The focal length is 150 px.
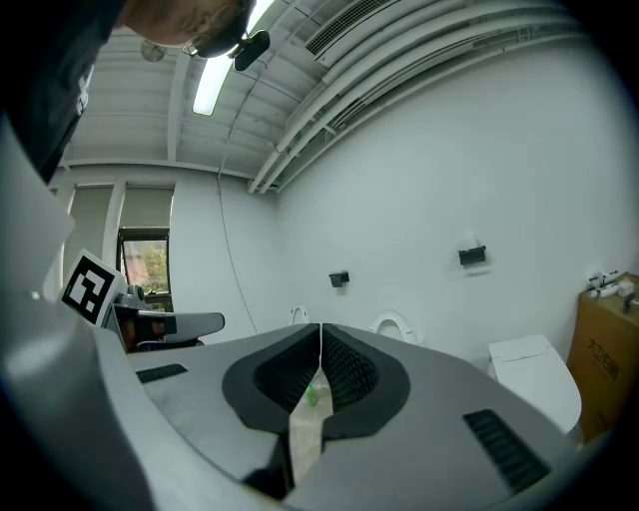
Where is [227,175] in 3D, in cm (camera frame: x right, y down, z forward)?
(-150.0, -123.8, 204.4)

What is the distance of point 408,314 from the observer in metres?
1.05

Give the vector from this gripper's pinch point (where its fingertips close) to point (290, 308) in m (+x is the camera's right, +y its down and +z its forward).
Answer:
(-0.455, 0.803, 2.065)

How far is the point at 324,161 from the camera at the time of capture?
1627 millimetres

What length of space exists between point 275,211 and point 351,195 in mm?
1486

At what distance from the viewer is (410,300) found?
1043 mm

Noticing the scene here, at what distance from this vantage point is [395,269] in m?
1.13

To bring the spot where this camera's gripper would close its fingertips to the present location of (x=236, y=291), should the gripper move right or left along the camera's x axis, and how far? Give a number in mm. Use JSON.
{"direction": "left", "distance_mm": 1100}

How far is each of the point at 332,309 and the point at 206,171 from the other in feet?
8.87

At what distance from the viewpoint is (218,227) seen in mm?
1830

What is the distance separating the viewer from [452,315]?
0.81m

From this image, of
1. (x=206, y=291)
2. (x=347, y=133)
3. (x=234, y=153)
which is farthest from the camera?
(x=234, y=153)

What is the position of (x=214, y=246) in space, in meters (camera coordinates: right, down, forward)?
(-1.401, -0.081, 1.748)

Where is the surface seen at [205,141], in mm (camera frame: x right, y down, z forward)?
(-1482, -1426, 1390)

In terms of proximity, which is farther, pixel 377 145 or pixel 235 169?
pixel 235 169

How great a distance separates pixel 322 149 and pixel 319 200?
60.2cm

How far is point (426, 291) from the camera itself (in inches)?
37.75

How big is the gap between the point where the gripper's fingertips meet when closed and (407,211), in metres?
1.20

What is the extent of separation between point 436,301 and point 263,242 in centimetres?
218.7

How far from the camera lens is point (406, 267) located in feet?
3.50

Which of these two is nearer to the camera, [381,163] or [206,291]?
[381,163]

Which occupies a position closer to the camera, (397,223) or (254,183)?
(397,223)

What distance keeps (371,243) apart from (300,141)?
1328 mm

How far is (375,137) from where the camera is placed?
1.16 m

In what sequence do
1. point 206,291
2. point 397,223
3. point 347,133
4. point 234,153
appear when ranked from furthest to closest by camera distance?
1. point 234,153
2. point 206,291
3. point 347,133
4. point 397,223

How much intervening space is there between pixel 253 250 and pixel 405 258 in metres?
1.91

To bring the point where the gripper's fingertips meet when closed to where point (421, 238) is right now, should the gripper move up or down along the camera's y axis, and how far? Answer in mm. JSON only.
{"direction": "up", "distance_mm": 156}
